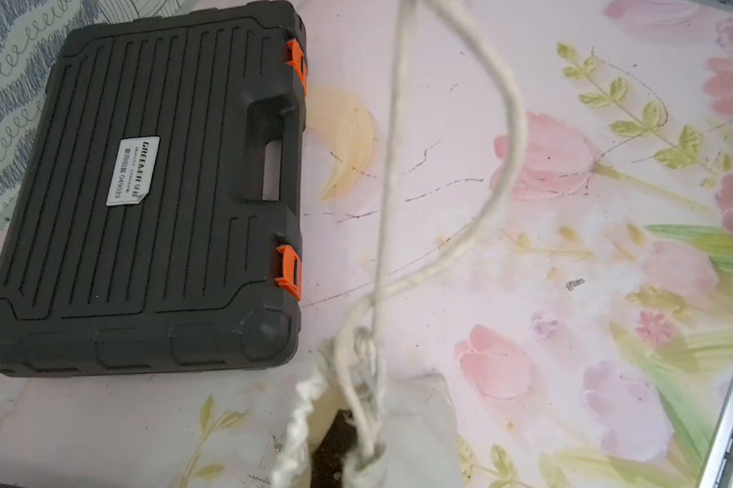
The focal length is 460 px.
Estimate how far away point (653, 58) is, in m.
0.493
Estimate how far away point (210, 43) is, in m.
0.480
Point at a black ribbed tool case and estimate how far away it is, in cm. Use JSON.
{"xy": [148, 269], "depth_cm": 39.2}
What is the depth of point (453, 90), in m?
0.513
